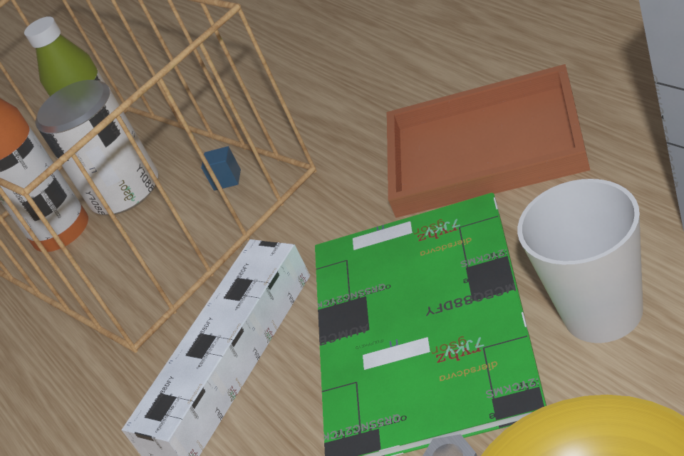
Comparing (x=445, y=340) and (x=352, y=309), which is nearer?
(x=445, y=340)

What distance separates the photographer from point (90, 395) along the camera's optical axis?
878 millimetres

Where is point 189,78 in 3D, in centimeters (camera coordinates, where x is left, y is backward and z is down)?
(16.2, -118.7, -15.9)

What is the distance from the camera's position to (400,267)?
0.850m

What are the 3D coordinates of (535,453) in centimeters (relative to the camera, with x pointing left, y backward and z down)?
(-11.8, -67.7, 13.7)

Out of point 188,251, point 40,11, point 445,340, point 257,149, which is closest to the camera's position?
point 445,340

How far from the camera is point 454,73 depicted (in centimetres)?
102.9

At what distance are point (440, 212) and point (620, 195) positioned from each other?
0.192 metres

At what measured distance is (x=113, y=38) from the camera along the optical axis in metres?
1.316

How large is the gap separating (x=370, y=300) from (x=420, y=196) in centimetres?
10.7

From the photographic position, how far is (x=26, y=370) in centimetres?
92.8

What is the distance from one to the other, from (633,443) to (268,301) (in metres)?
0.303

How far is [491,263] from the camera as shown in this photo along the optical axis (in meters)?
0.820

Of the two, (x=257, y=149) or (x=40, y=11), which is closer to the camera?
(x=257, y=149)

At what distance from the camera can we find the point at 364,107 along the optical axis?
103.8cm

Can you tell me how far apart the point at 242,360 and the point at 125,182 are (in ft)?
0.902

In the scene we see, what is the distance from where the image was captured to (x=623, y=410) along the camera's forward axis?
2.182 ft

